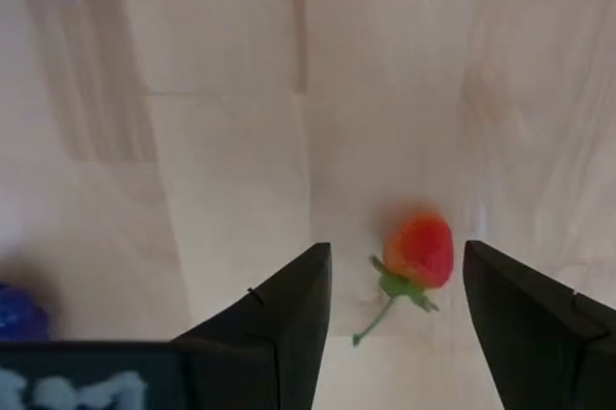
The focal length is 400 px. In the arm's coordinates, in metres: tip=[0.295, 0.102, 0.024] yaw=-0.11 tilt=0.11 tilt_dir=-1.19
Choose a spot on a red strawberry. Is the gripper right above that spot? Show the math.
Red strawberry: pixel (415, 269)
Going straight down, the gripper lands at: (384, 203)
Gap right in the picture ≈ 0.008 m
Gap up in the picture ≈ -0.013 m
Picture right, in the arm's axes = (cos(yaw), sin(yaw)) = (cos(-0.11), sin(-0.11)) = (0.994, -0.110)
Picture up, in the arm's axes = (-sin(yaw), cos(yaw)) = (0.110, 0.994)
Move = gap right × picture right + gap up × picture up = 0.008 × (0.994, -0.110) + (-0.013) × (0.110, 0.994) = (0.007, -0.014) m
Target = tip + move = (0.295, 0.102) + (0.007, -0.014) = (0.302, 0.088) m
Length of the move = √(0.007² + (-0.014)²) = 0.016 m
Lined up (within 0.02 m)? 0.016 < 0.02, so yes
